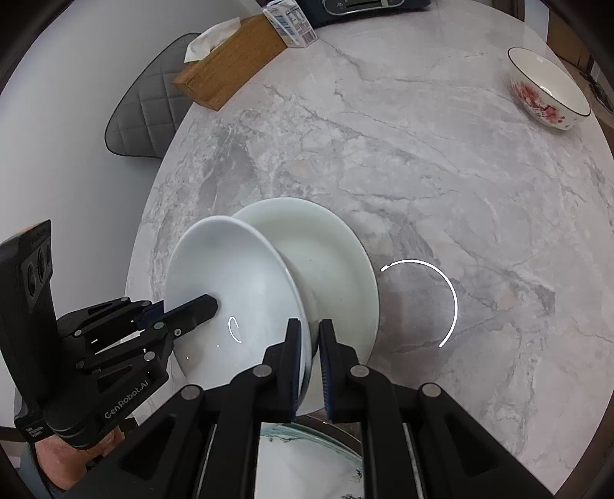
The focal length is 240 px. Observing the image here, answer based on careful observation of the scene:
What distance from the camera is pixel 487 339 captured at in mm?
142

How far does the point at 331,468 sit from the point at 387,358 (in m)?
0.128

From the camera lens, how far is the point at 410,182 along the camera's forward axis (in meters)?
0.188

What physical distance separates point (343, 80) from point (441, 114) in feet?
0.459

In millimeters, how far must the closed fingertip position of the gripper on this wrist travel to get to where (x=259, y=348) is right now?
51

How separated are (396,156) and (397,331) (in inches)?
6.27

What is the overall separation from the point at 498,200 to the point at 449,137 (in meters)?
0.079

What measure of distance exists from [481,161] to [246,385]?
0.814ft

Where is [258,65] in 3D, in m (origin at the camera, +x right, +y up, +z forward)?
(-0.090, 0.369, 0.311)

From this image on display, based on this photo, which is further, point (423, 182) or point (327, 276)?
point (423, 182)

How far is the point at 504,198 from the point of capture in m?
0.149

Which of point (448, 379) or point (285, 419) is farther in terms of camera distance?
point (448, 379)

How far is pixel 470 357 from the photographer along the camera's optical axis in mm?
145

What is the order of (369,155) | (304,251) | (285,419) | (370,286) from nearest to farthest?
(285,419) → (370,286) → (304,251) → (369,155)

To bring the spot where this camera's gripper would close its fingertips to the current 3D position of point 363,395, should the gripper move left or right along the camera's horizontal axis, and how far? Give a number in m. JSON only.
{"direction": "right", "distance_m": 0.017}

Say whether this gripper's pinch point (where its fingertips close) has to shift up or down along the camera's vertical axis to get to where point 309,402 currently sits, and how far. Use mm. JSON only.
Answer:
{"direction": "down", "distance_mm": 54}

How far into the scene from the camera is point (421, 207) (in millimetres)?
182

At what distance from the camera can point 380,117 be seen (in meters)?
0.210

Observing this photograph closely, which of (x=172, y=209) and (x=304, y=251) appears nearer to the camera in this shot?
(x=304, y=251)

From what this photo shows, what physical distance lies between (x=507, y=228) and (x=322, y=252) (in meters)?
0.164

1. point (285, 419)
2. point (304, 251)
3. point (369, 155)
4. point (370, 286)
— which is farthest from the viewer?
point (369, 155)

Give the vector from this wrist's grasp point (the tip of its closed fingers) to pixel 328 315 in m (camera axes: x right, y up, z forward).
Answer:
(0.013, 0.004, 0.025)

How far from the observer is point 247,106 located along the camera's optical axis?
30.4 cm

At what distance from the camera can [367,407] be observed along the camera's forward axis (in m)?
0.060

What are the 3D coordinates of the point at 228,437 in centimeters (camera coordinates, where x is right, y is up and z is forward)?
(-2.1, -4.5, 4.7)

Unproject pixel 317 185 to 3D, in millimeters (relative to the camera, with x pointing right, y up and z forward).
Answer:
(11, 81, 226)

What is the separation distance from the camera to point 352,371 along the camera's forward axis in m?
0.076
